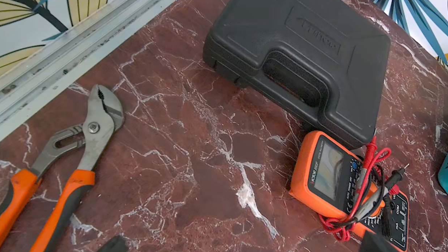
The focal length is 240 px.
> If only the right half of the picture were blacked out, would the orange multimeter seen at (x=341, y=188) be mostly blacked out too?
yes
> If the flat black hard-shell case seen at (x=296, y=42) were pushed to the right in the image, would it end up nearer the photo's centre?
no
